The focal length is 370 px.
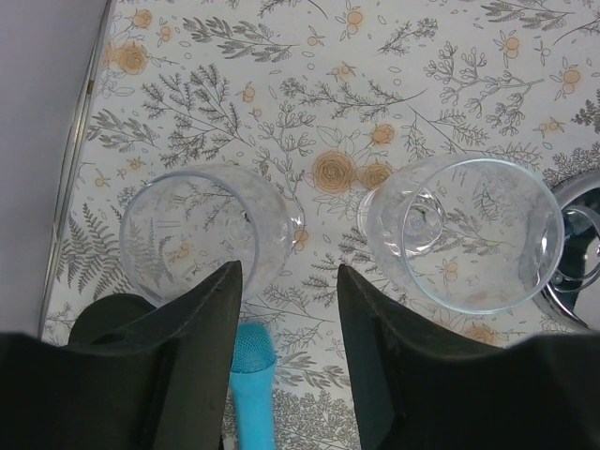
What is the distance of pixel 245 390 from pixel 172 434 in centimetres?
26.9

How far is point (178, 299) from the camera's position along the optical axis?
0.102 meters

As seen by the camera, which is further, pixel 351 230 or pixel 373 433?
pixel 351 230

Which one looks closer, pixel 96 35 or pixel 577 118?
pixel 577 118

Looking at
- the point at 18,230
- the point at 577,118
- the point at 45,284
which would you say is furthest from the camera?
the point at 45,284

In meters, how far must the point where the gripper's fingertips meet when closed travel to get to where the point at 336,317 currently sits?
0.214

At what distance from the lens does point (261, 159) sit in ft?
1.132

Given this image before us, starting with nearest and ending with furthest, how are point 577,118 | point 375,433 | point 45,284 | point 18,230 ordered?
point 375,433 → point 577,118 → point 18,230 → point 45,284

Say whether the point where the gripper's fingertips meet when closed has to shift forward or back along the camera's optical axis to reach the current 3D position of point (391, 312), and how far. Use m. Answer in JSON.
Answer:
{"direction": "back", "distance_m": 0.056}

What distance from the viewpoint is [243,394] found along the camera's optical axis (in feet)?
1.054

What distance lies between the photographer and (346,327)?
0.120m

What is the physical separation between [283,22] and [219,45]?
6.3 cm

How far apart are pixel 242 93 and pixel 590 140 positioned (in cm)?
31.0

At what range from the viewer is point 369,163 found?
33.5cm

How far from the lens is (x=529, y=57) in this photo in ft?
1.035

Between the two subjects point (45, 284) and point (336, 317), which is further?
point (45, 284)

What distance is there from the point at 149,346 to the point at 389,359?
0.044 metres

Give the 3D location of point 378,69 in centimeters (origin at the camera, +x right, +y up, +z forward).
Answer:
(7.7, 14.3, 32.9)

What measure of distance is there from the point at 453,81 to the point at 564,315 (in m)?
0.225

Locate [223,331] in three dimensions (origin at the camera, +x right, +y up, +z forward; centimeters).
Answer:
(-2.0, -3.1, 10.9)

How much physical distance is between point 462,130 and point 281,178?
16.8cm

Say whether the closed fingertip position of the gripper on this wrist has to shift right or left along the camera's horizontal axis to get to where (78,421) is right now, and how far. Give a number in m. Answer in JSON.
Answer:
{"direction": "left", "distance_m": 0.024}

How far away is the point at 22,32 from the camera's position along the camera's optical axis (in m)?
0.298

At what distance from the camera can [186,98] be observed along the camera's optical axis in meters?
0.349

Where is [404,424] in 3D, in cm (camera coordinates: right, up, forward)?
(2.0, -3.5, 6.6)

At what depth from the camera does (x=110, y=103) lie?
1.171ft

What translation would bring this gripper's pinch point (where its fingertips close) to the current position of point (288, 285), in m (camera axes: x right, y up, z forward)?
(-0.003, -0.036, 0.202)
